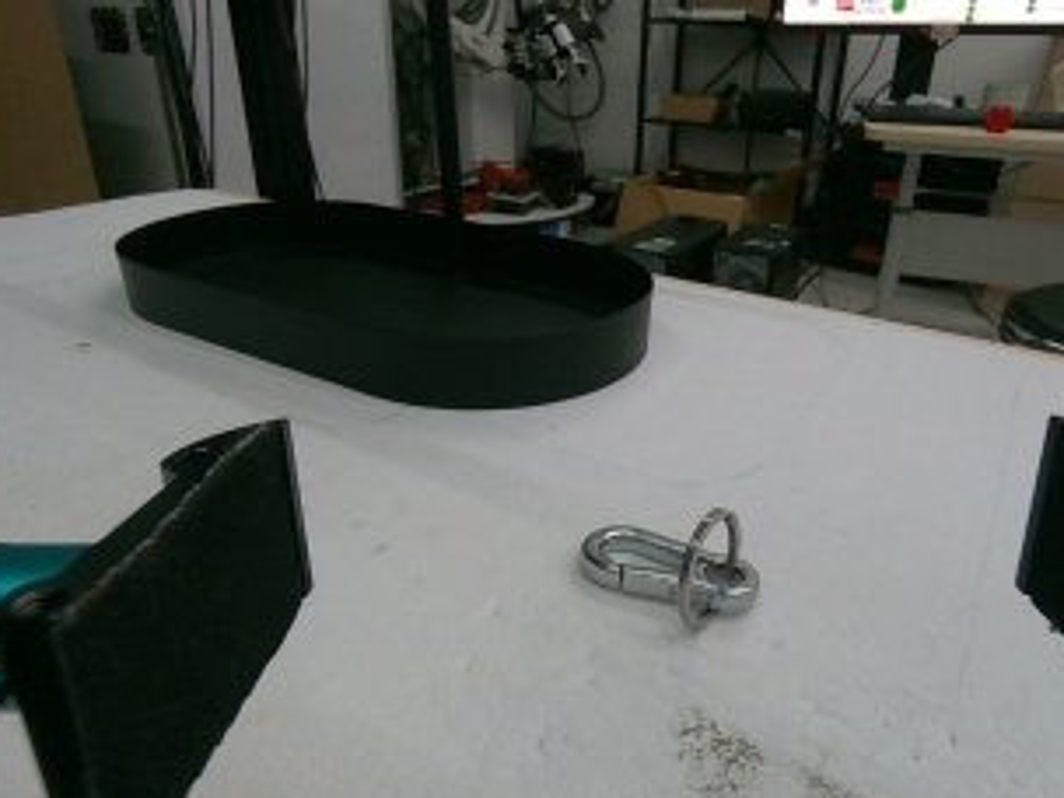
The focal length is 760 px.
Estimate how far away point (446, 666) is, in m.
0.17
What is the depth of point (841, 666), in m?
0.18
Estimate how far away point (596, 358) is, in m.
0.30
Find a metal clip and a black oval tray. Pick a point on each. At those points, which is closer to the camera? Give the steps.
Metal clip: pixel (698, 579), depth ≈ 19.7 cm
Black oval tray: pixel (428, 309), depth ≈ 39.1 cm
Compare the depths: 19.7 < 39.1
Closer: metal clip
